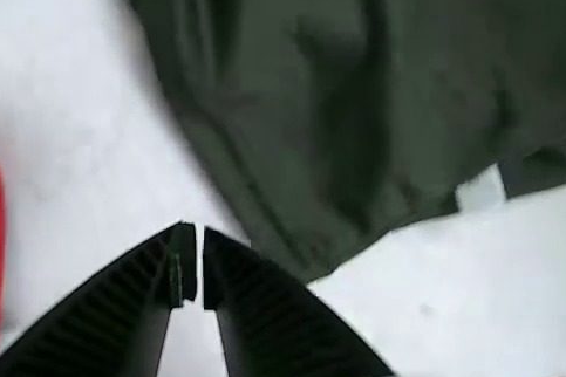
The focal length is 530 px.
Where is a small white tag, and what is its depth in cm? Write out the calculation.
Pixel: (484, 193)
Opposite edges: (475, 178), (485, 209)
Size in pixels = √((485 - 475)² + (209 - 178)²) = 33 px
Physical size ≈ 1.3 cm
Depth = focal length × physical size / size in pixels = 530 × 1.3 / 33 = 20.9 cm
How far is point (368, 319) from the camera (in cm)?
23.4
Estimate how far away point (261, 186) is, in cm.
22.2
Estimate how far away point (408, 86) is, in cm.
20.2
